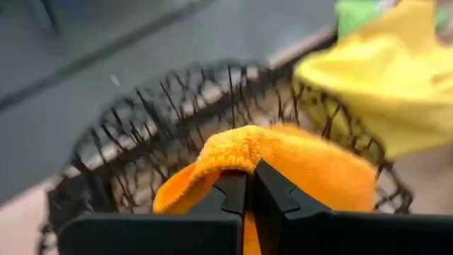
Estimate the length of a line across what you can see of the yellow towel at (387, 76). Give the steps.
Actual span ≈ 17.8 cm
Opposite edges: (359, 29), (429, 147)
Span in pixels = sqrt((429 - 359)^2 + (147 - 29)^2) = 137 px
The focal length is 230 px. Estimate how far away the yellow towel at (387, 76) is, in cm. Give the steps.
Distance = focal length * actual span / span in pixels = 230 * 17.8 / 137 = 29.9 cm
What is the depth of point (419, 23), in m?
0.312
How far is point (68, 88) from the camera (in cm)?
155.1
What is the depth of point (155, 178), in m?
0.307
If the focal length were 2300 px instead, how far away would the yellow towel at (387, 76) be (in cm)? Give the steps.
Distance = focal length * actual span / span in pixels = 2300 * 17.8 / 137 = 298.8 cm
